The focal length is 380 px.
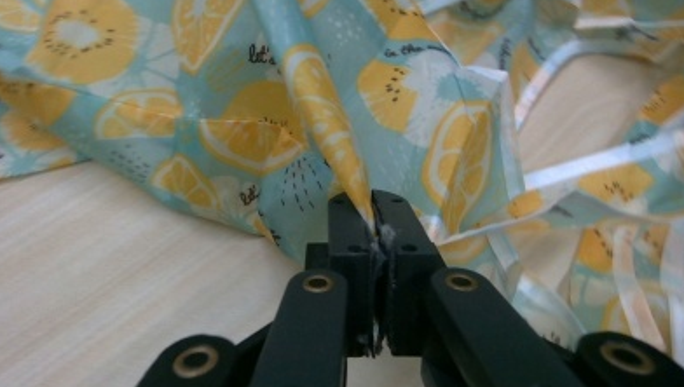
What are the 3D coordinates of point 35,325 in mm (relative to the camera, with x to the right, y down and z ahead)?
(-113, 49, 137)

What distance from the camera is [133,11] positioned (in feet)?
0.608

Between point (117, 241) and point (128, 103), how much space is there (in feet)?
0.202

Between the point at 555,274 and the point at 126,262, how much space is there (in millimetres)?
182

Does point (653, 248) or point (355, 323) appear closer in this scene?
point (355, 323)

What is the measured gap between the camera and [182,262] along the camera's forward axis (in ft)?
0.515

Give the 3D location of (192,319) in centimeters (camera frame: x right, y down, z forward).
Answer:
(-5.8, 4.9, 14.6)

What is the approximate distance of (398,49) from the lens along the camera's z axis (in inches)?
5.83

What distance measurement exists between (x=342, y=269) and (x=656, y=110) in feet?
0.728

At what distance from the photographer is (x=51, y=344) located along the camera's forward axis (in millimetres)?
134

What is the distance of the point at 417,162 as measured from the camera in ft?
0.421

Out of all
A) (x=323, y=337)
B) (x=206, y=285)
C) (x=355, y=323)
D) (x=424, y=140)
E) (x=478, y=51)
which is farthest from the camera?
(x=478, y=51)

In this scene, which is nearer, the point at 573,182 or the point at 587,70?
the point at 573,182

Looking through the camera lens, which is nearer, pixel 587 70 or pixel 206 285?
pixel 206 285

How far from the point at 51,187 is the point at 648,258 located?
26.7cm

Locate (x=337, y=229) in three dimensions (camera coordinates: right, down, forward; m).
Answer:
(-0.001, 0.008, 0.088)

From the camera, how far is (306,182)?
13.1 cm

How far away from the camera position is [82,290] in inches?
5.75

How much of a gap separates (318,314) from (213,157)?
0.116 m

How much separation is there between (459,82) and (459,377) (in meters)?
0.105

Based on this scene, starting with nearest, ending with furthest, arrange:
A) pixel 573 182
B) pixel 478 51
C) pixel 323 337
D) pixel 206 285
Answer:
pixel 323 337, pixel 206 285, pixel 573 182, pixel 478 51

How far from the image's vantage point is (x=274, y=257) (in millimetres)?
161

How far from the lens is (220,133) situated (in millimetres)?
158
